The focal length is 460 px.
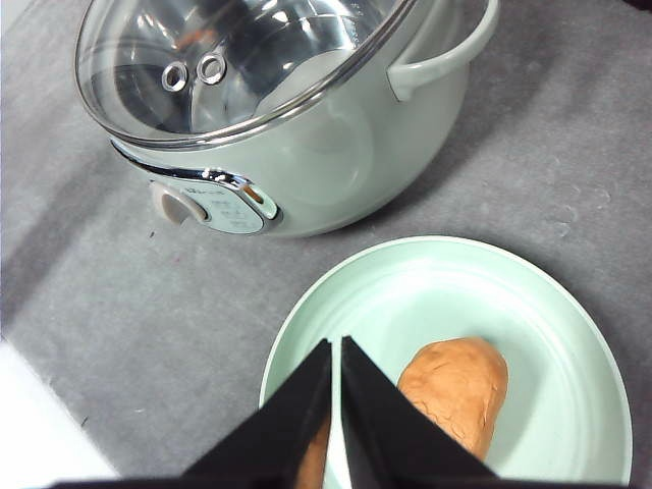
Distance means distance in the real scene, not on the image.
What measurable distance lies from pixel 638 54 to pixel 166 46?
34.3cm

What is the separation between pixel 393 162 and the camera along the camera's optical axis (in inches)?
11.05

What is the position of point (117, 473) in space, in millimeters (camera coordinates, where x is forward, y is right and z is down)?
(331, -155, 164)

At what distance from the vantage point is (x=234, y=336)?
342 millimetres

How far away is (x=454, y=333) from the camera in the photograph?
0.936 feet

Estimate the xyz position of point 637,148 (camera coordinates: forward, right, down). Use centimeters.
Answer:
(29.3, 19.1, -6.0)

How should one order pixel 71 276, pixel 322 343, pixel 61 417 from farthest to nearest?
pixel 71 276, pixel 61 417, pixel 322 343

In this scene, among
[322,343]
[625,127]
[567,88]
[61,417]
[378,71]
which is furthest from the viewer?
[61,417]

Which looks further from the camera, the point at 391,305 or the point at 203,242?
the point at 203,242

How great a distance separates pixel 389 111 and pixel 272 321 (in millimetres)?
172

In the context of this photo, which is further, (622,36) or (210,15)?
(210,15)

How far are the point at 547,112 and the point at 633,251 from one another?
11.3 cm

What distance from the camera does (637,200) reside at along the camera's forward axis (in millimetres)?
281

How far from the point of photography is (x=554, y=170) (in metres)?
0.31

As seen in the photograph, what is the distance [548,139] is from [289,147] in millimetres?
186

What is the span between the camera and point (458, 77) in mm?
285

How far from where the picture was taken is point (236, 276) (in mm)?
362

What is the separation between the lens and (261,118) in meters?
0.23

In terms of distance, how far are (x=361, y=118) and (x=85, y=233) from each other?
0.33 meters

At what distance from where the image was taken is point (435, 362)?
231 millimetres

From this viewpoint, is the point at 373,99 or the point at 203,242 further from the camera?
the point at 203,242

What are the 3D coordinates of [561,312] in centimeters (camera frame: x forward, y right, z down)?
(25.4, 12.4, 3.8)

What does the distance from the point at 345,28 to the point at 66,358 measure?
0.36 m
